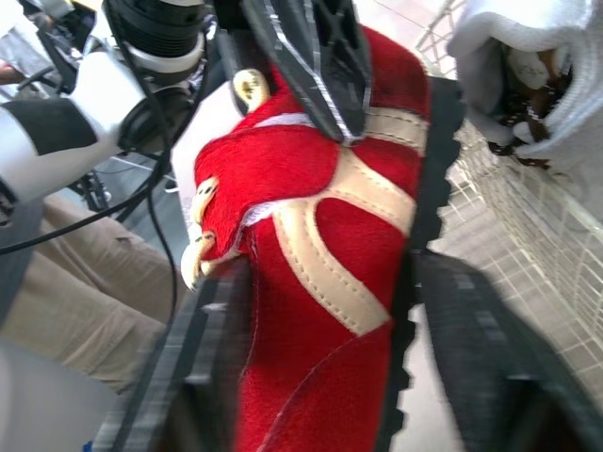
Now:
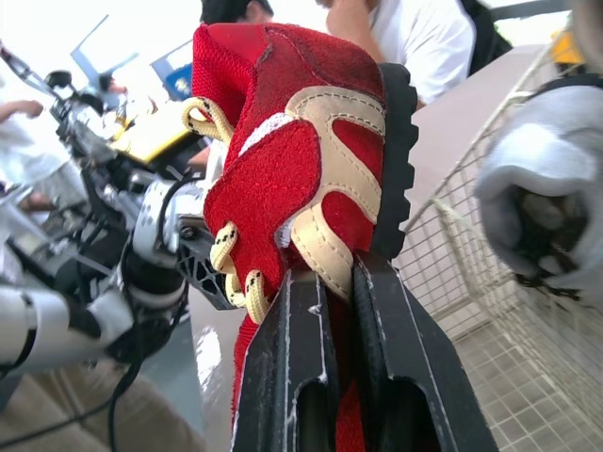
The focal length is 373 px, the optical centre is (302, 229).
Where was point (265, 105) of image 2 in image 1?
moved
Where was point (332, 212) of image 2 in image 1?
moved
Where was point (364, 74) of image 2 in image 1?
moved
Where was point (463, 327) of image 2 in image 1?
hidden
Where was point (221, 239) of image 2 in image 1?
moved
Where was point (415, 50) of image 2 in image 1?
out of view
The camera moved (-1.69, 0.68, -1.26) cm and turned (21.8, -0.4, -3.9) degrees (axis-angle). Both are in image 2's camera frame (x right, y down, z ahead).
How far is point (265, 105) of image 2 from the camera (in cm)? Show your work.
Same point in image 1: it moved, so can't triangulate
Depth ~ 10.5 cm
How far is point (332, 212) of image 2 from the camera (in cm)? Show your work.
Same point in image 1: it moved, so can't triangulate
Depth ~ 9.2 cm
